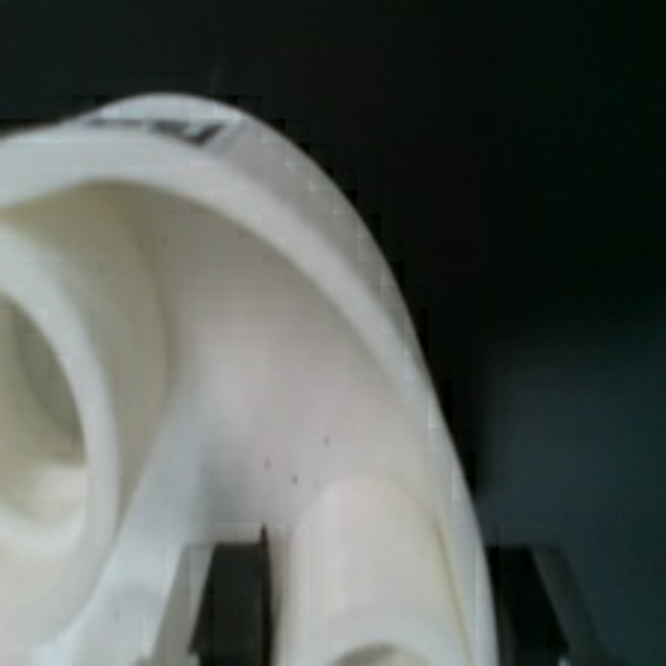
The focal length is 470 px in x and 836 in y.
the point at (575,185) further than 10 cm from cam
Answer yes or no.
no

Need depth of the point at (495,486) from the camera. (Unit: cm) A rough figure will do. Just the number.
10

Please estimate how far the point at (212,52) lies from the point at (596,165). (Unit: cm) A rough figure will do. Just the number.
7

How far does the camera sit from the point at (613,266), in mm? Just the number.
90

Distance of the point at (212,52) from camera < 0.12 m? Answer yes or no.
yes

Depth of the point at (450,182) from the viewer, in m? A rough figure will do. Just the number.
0.09

